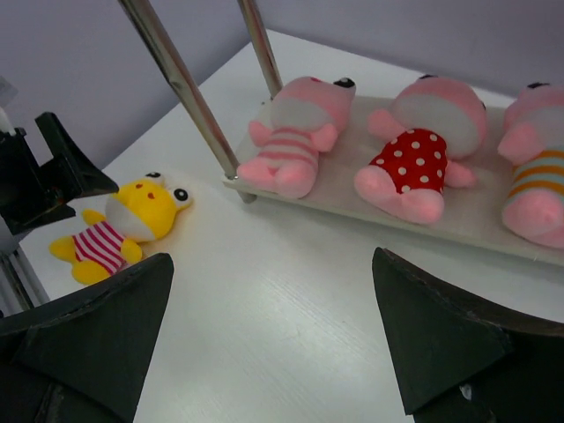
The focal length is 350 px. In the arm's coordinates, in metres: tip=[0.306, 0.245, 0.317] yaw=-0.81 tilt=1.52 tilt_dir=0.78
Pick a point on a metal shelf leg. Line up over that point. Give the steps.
Metal shelf leg: at (196, 103)
Going straight down, the gripper lands at: (351, 388)
Error right in the image ≈ -0.116 m
Error up in the image ≈ 0.260 m
Image right, in the arm's axes = (cos(yaw), sin(yaw)) = (cos(-0.81), sin(-0.81)) = (0.689, -0.724)
Image up, in the arm's axes = (-sin(yaw), cos(yaw)) = (0.724, 0.689)
Move = error right · image right + error up · image up = -0.116 · (0.689, -0.724) + 0.260 · (0.724, 0.689) = (0.108, 0.263) m
New position = tip + move = (0.306, 0.245) + (0.108, 0.263) = (0.414, 0.508) m
Distance to move = √(0.108² + 0.263²) = 0.284 m
Lined up before moving (within 0.02 m)? 0.284 ≥ 0.02, so no
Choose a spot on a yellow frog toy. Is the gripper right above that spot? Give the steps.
Yellow frog toy: at (142, 211)
Going straight down, the gripper lands at: (351, 388)
Error right in the image ≈ -0.268 m
Error up in the image ≈ 0.237 m
Image right, in the arm's axes = (cos(yaw), sin(yaw)) = (cos(-0.81), sin(-0.81)) = (0.689, -0.724)
Image up, in the arm's axes = (-sin(yaw), cos(yaw)) = (0.724, 0.689)
Move = error right · image right + error up · image up = -0.268 · (0.689, -0.724) + 0.237 · (0.724, 0.689) = (-0.013, 0.357) m
New position = tip + move = (0.306, 0.245) + (-0.013, 0.357) = (0.293, 0.602) m
Distance to move = √((-0.013)² + 0.357²) = 0.357 m
Lined up (within 0.02 m)? 0.357 ≥ 0.02, so no
